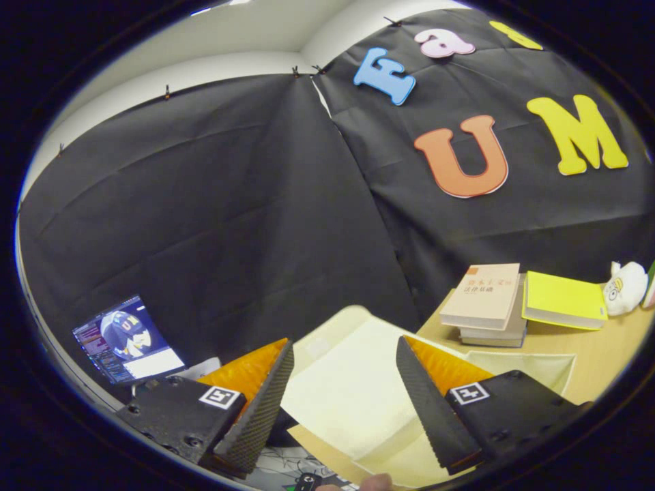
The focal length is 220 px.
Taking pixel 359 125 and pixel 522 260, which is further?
pixel 359 125

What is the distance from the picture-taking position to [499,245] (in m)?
0.603

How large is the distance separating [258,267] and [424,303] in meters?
0.762

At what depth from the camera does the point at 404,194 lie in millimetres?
824

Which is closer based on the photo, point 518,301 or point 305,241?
point 518,301

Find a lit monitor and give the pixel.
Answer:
(126, 340)

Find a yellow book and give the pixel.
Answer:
(563, 299)

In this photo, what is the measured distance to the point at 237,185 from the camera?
71.8cm

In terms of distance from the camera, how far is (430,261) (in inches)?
33.85

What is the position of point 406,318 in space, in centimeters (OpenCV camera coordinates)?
(36.0, 38.5, 91.8)

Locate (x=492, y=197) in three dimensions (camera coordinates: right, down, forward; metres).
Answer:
(0.553, -0.194, 0.573)

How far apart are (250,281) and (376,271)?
0.495 meters

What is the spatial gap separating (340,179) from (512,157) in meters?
0.667

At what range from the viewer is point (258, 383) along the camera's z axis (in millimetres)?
85

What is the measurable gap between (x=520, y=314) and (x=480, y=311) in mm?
110

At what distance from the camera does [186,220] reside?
0.644m

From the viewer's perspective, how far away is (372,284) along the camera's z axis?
2.848 ft

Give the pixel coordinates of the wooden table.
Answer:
[597, 362]

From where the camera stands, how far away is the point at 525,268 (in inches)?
21.18

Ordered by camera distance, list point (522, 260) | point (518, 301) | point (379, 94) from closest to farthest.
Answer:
1. point (518, 301)
2. point (522, 260)
3. point (379, 94)

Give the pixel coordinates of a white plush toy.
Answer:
(626, 288)

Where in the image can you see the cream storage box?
[351,382]
